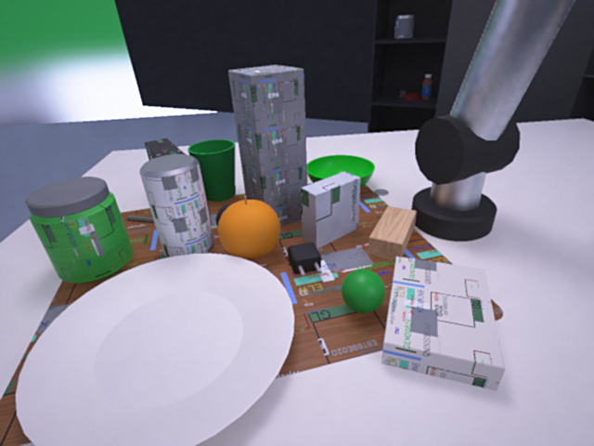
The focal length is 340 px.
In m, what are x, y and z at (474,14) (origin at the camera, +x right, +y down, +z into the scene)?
(0.502, -0.588, 0.971)

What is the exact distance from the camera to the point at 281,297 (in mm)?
343

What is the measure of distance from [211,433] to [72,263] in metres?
0.27

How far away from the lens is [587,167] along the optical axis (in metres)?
0.63

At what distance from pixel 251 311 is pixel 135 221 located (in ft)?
0.97

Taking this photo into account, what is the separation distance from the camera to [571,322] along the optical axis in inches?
12.68

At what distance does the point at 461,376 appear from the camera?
0.889ft

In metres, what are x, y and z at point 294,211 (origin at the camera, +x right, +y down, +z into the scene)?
(-0.003, -0.017, 0.499)

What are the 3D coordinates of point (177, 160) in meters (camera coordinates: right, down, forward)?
(-0.140, -0.074, 0.404)

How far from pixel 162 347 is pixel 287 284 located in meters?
0.14

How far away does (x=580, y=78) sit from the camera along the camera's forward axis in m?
0.99

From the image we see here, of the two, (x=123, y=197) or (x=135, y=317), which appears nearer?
(x=135, y=317)

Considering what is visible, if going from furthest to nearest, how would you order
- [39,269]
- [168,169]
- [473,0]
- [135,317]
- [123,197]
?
[473,0] → [123,197] → [39,269] → [168,169] → [135,317]

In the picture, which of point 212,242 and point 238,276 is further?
point 212,242

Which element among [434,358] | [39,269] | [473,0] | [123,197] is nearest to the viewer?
[434,358]

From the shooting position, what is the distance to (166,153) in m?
0.52

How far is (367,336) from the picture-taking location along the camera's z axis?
319mm

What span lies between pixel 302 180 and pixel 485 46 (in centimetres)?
25.7

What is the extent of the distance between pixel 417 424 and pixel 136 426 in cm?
20.2

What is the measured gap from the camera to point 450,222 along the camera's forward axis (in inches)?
16.99

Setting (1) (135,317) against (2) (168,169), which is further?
(2) (168,169)

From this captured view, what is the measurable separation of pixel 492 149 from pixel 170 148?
17.75 inches

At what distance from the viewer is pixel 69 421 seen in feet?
0.82
